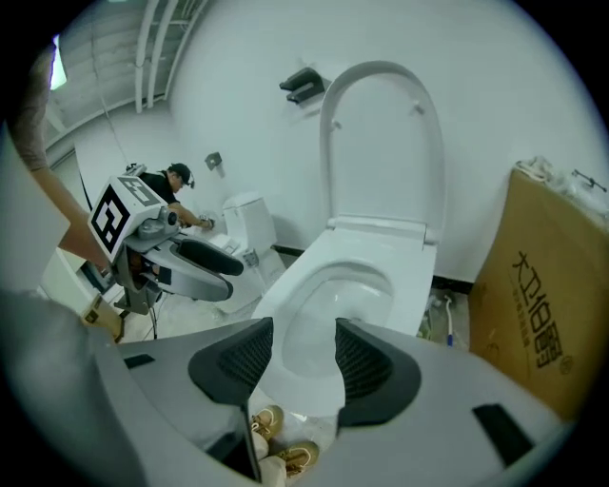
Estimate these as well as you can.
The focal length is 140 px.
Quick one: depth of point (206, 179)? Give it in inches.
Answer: ~60.2 in
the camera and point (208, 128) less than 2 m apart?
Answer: yes
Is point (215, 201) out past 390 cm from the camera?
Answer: no
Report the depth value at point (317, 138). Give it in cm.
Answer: ~61.8 cm
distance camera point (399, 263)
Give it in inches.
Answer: ~13.1 in
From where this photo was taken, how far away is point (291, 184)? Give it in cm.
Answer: ~87.5 cm
